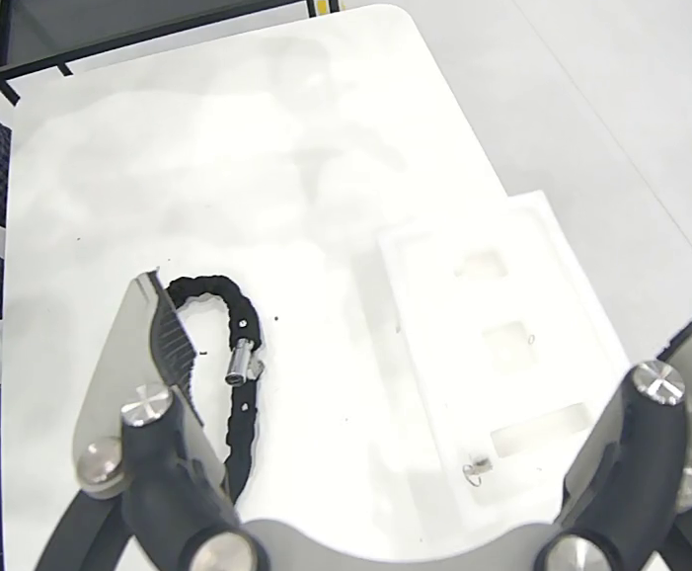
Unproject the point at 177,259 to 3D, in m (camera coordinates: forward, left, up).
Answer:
(0.578, 0.197, 0.030)

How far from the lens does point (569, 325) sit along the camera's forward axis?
45.9cm

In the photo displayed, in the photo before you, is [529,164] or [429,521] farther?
[529,164]

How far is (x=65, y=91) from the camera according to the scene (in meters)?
0.715

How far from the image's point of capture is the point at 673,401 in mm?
75

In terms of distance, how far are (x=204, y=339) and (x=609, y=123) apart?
1.308 m

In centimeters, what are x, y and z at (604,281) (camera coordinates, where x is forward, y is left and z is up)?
(111.2, -63.5, 0.5)

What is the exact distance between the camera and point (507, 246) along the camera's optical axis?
49.9cm

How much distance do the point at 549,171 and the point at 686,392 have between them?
4.323 feet

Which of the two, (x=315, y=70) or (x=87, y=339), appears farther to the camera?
(x=315, y=70)

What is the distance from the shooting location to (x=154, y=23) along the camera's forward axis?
1.086 metres

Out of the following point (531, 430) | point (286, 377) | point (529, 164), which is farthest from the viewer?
point (529, 164)

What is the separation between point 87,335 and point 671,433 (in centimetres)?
58.6

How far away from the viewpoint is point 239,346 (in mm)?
497

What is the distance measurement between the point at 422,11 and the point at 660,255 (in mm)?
1130

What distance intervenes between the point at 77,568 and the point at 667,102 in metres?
1.706

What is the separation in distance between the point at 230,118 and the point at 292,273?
0.257m

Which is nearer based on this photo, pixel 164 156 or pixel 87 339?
pixel 87 339

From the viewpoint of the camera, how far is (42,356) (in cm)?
55.3

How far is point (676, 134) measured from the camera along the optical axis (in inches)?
49.12

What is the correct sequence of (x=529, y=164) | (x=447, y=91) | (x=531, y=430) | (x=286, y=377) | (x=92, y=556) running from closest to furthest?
(x=92, y=556) → (x=531, y=430) → (x=286, y=377) → (x=447, y=91) → (x=529, y=164)

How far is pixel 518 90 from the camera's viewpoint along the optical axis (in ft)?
4.513

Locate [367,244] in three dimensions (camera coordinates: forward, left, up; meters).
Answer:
(0.557, -0.020, 0.047)
